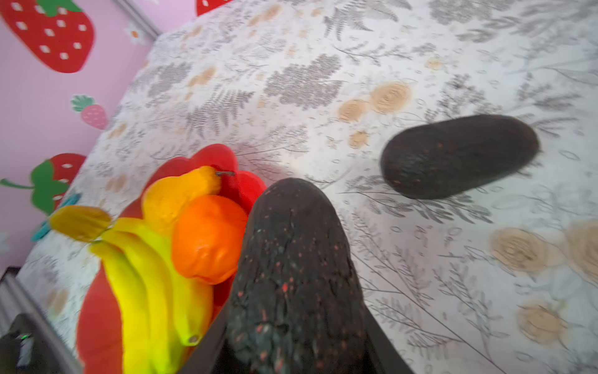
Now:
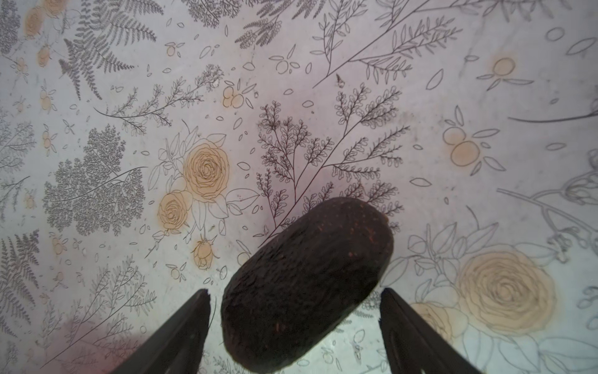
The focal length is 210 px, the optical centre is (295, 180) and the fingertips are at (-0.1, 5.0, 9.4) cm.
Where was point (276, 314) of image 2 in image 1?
[442, 140]
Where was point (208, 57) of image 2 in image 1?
[430, 39]
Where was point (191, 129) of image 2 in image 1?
[393, 72]
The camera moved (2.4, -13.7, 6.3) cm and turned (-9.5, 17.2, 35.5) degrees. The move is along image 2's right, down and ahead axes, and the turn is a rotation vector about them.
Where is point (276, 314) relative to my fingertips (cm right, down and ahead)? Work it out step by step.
Same point in image 1: (442, 140)
Lens distortion: small
With the camera's turn undone = (442, 140) rotated by (9.5, -17.2, -35.5) degrees = (317, 55)
Disparity in y = 55 - 314 = -259 px
Pixels from centre = 55 - 180 = -125 px
Depth = (focal length * move down - pixels from centre * move ahead) / disparity = (210 * (-13.7) - (-125) * 6.3) / (-259) = (-2877 - (-787.5)) / (-259) = -2089.5 / (-259) = 8.1 cm
Right of the camera: about -0.7 cm
Down from the camera: about 4.8 cm
Offset = (right, down, depth) - fingertips = (-0.7, 4.8, 8.1) - (-0.1, 5.0, 9.4) = (-0.6, -0.2, -1.3) cm
Between the fingers? yes
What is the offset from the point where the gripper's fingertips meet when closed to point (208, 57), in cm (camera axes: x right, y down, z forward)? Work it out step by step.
Same point in image 1: (430, 39)
Lens distortion: small
With the camera's turn undone = (430, 39) rotated by (9.5, -17.2, -35.5) degrees = (251, -43)
Disparity in y = -43 - 57 = -100 px
Pixels from centre = -43 - 180 = -223 px
Depth = (focal length * move down - pixels from centre * move ahead) / disparity = (210 * (-13.7) - (-223) * 6.3) / (-100) = (-2877 - (-1404.9)) / (-100) = -1472.1 / (-100) = 14.7 cm
Right of the camera: about -6.2 cm
Down from the camera: about -8.0 cm
Offset = (right, down, depth) - fingertips = (-6.2, -8.0, 14.7) - (-0.1, 5.0, 9.4) = (-6.1, -13.0, 5.3) cm
Between the fingers? no
